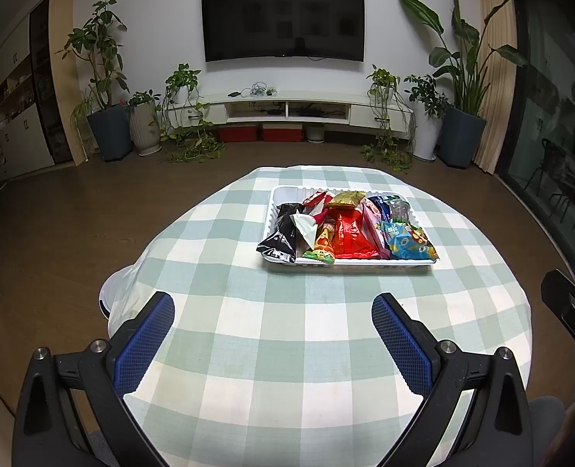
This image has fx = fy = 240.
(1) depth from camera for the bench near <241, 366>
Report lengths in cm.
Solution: 23.6 cm
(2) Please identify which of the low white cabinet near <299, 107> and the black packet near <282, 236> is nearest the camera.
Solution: the black packet
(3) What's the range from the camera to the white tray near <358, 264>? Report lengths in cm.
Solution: 32.0 cm
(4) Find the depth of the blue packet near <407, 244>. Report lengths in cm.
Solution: 32.4 cm
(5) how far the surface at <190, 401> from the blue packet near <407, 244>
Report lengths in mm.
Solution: 347 mm
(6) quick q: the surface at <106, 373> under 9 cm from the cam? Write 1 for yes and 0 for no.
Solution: 1
